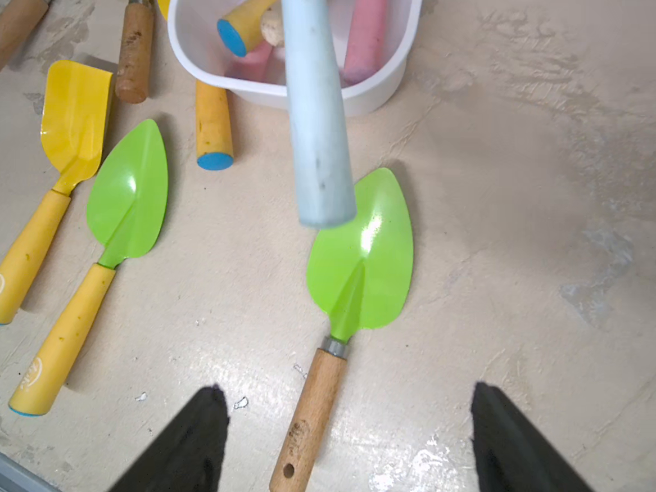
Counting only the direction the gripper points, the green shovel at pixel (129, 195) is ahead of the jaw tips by twenty-one centimetres.
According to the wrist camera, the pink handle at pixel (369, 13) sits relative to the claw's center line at eight centimetres up.
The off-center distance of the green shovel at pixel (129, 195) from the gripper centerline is eighteen centimetres to the left.
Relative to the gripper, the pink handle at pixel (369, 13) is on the right.
